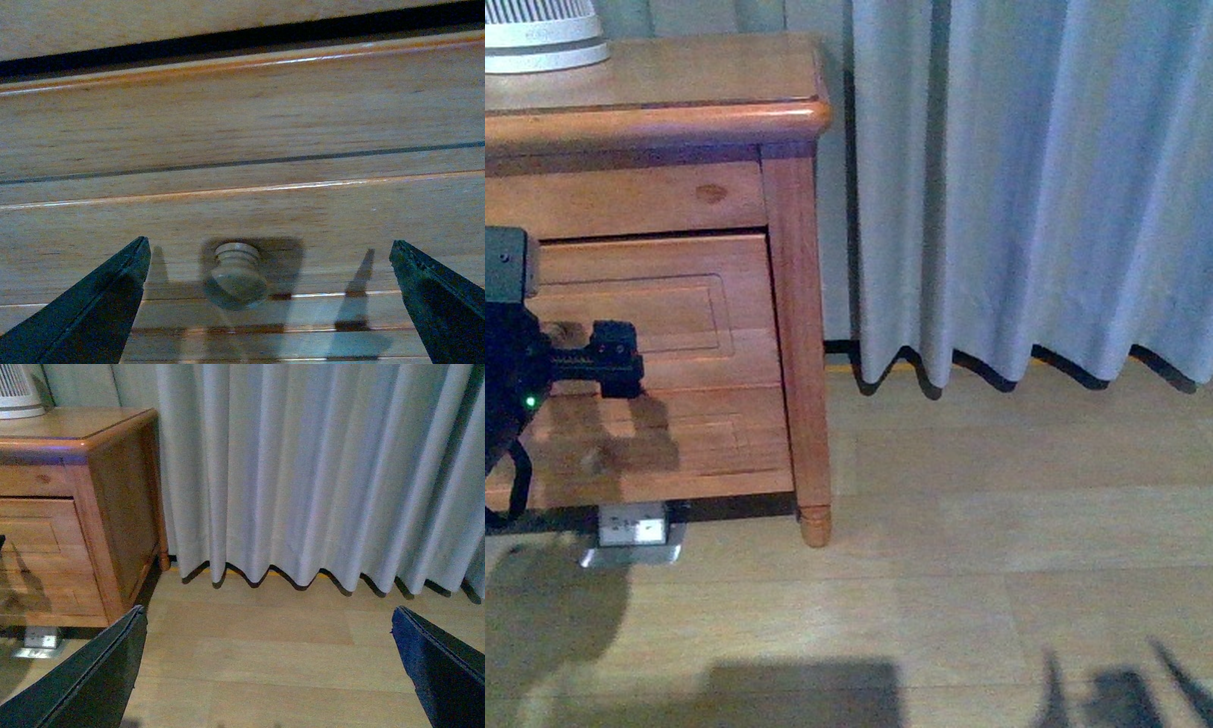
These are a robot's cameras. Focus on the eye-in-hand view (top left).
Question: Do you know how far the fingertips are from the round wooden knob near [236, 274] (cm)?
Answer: The distance separating the round wooden knob near [236, 274] from the fingertips is 1.5 centimeters.

